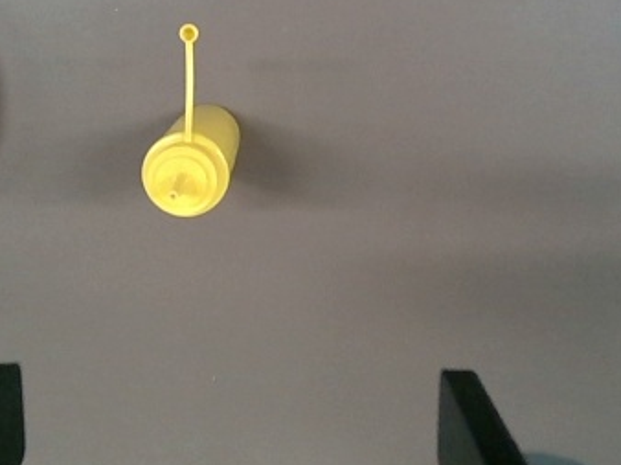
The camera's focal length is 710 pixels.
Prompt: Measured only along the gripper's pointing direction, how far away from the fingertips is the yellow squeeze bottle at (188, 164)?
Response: I'd say 218 mm.

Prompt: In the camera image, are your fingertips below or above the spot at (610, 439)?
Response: In the camera image, the fingertips are above the spot at (610, 439).

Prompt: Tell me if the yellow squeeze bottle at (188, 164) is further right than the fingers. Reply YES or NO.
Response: NO.

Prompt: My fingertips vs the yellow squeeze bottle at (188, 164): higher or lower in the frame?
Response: In the frame, the fingertips appear lower than the yellow squeeze bottle at (188, 164).

